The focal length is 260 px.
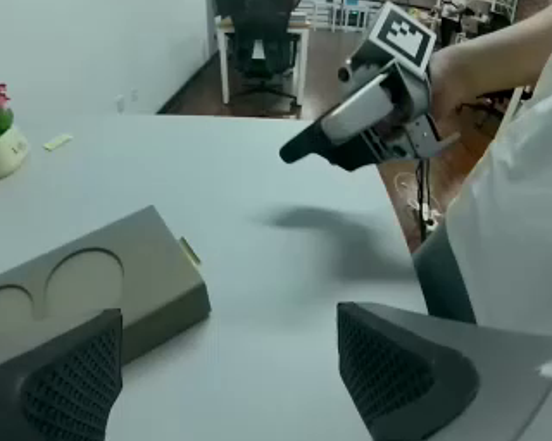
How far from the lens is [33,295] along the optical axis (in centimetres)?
17.6

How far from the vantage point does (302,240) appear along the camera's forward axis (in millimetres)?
335

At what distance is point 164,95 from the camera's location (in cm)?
202.4

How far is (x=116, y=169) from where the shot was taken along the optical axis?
0.404 metres

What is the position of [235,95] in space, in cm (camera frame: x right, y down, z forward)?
(-38.1, -125.1, 238.9)

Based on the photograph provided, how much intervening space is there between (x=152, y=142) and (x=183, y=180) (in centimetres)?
15.2

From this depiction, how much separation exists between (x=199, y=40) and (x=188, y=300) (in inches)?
132.41

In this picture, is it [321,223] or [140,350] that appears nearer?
[140,350]

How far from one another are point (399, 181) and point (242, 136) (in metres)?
1.549

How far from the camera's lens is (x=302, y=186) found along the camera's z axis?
40.4 cm

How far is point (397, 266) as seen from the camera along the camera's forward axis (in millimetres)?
319

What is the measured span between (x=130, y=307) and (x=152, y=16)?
2.281 metres

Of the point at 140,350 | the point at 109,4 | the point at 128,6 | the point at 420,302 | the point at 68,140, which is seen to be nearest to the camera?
the point at 140,350

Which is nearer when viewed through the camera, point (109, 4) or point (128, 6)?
point (109, 4)

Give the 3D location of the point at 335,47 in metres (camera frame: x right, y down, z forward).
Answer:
(1.249, -3.219, 4.298)

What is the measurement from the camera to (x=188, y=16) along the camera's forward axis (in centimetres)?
214.3

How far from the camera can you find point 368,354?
8.0cm

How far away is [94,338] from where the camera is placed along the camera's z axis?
6.3 cm

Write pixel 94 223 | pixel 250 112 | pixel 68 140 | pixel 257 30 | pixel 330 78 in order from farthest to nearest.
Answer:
pixel 330 78 → pixel 250 112 → pixel 257 30 → pixel 68 140 → pixel 94 223

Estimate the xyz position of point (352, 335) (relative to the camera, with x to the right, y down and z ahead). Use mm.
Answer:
(27, 39, 89)

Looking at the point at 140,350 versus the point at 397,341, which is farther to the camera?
the point at 140,350

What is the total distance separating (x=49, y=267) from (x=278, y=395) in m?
0.243

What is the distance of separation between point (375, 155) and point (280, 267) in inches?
6.50
